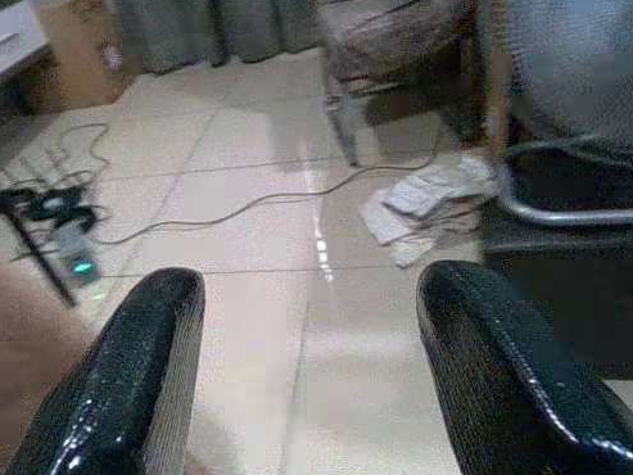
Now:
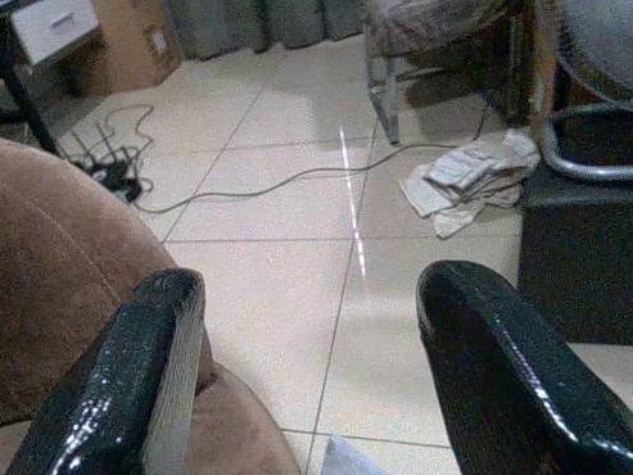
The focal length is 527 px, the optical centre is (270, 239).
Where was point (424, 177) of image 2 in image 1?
[383, 203]
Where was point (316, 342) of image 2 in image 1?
[279, 384]
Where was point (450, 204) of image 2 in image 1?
[409, 231]
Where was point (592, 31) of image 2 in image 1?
[540, 79]
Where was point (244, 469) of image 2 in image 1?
out of view
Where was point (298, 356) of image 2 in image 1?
[261, 400]
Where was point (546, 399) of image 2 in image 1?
on the gripper
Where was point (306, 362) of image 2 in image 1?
[268, 407]
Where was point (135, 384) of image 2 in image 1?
on the gripper
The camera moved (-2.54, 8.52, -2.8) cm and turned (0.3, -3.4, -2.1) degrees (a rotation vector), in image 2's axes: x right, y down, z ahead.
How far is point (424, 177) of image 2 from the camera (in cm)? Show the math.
Same point in image 1: (383, 203)
Lens distortion: small
Corrected for the turn = (383, 203) rotated by (-0.3, 3.4, 2.1) degrees = (417, 210)
Disparity in y = 210 − 177 = 33 px
Pixels from centre = 210 − 239 = -29 px
Depth = (focal length × move down − pixels from centre × move ahead) / disparity = (527 × 8.52 − (-29) × (-2.8)) / 33 = (4490.04 − 81.2) / 33 = 4408.84 / 33 = 133.6 cm
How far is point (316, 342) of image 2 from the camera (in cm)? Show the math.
Same point in image 1: (279, 384)
Lens distortion: small
Corrected for the turn = (279, 384) rotated by (-0.3, 3.4, 2.1) degrees = (305, 388)
Disparity in y = 388 − 342 = 46 px
Pixels from centre = 388 − 239 = 149 px
Depth = (focal length × move down − pixels from centre × move ahead) / disparity = (527 × 8.52 − 149 × (-2.8)) / 46 = (4490.04 − (-417.2)) / 46 = 4907.24 / 46 = 106.7 cm
